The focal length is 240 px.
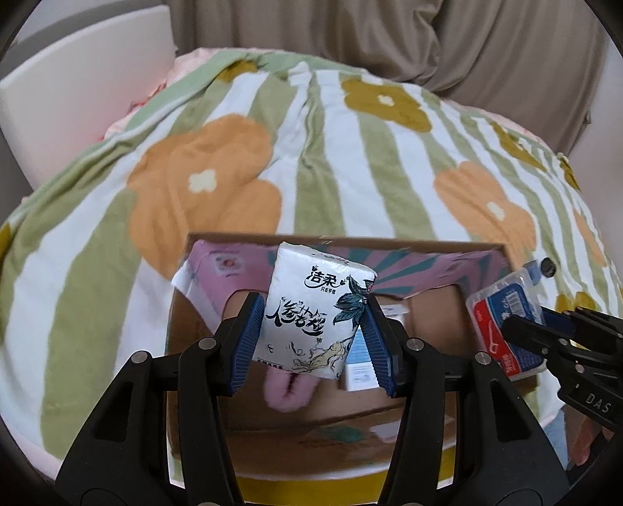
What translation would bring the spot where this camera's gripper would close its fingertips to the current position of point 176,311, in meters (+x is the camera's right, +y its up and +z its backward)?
(-0.093, -0.017, -0.011)

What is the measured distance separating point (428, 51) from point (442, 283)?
0.817 meters

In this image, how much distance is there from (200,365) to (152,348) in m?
0.172

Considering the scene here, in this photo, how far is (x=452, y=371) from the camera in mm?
62

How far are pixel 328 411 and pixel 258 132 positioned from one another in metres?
0.401

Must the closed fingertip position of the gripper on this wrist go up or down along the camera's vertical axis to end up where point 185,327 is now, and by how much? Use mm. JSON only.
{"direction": "down", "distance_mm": 31}

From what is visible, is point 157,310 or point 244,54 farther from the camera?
point 244,54

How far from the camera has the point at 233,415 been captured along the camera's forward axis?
0.567 feet

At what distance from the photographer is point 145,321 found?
7.11 inches

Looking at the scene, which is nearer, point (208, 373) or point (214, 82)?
point (208, 373)

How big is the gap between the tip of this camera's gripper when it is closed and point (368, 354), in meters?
0.121

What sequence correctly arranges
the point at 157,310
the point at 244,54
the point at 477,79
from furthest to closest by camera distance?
the point at 477,79
the point at 244,54
the point at 157,310

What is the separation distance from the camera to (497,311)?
0.126 meters

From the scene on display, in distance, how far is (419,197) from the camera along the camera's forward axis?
0.366 meters

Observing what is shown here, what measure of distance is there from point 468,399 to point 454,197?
1.334 feet

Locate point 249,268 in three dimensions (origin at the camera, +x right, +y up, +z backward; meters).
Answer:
(-0.055, -0.028, -0.208)

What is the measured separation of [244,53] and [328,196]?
43.8 centimetres

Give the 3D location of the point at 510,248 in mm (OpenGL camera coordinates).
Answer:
(364, -21, -326)

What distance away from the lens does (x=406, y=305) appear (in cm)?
25.8

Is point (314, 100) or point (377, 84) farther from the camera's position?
point (377, 84)

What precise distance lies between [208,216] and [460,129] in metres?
0.726

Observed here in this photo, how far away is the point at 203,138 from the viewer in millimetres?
328

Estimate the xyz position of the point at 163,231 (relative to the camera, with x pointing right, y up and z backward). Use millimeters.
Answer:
(-167, 7, -235)

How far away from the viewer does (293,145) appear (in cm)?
40.8

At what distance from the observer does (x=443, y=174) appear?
411mm

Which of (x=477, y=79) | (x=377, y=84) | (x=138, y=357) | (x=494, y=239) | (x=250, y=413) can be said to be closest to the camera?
(x=138, y=357)

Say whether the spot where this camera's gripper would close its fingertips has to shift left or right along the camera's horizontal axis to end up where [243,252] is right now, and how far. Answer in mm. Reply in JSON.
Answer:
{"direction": "left", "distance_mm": 55}
